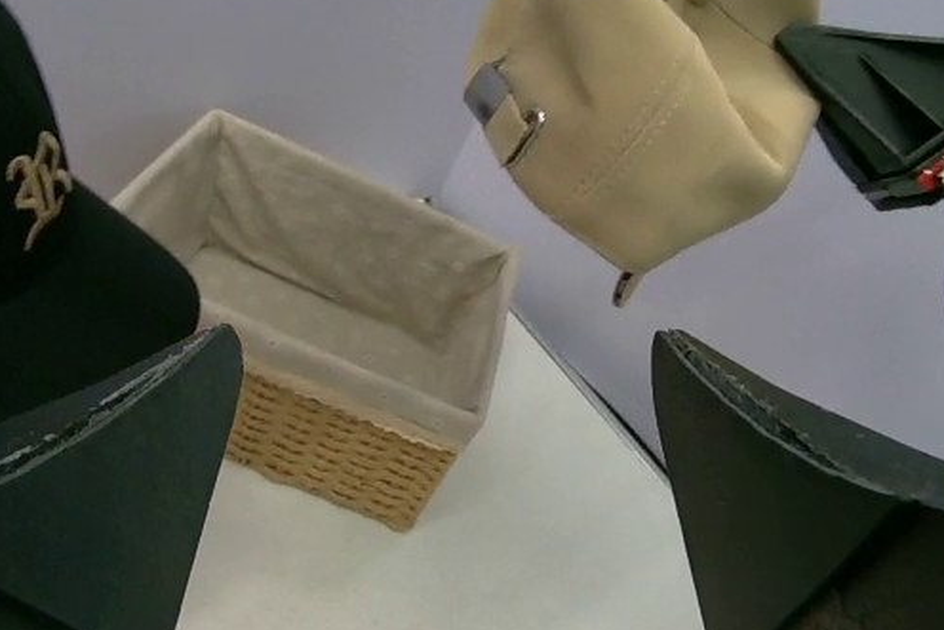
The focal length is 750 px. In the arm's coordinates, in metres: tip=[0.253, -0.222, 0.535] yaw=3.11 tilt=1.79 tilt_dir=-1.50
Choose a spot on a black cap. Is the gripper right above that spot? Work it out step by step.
Black cap: pixel (18, 292)
Where the gripper would land: below the picture
Error right in the picture ≈ -0.136 m
Error up in the picture ≈ 0.136 m
Picture right, in the arm's axes = (cos(yaw), sin(yaw)) = (cos(3.11), sin(3.11)) = (-1.000, 0.032)
Picture up, in the arm's axes = (-sin(yaw), cos(yaw)) = (-0.032, -1.000)
Move = error right × picture right + error up × picture up = -0.136 × (-1.000, 0.032) + 0.136 × (-0.032, -1.000) = (0.132, -0.140) m
New position = tip + move = (0.253, -0.222) + (0.132, -0.140) = (0.385, -0.362) m
Distance to move = √(0.132² + (-0.140)²) = 0.192 m
Lined up (within 0.02 m)? 0.192 ≥ 0.02, so no
